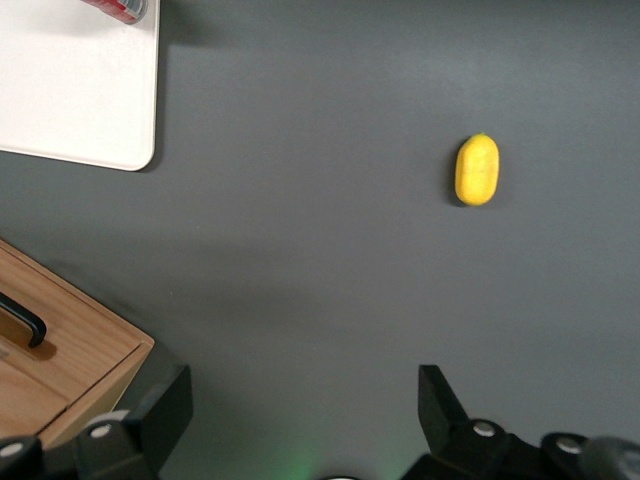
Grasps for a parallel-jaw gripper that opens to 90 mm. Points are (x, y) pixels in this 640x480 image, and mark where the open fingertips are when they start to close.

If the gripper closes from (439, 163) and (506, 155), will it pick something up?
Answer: Yes

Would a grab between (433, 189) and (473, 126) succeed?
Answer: No

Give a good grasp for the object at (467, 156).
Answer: [[440, 164], [504, 173]]

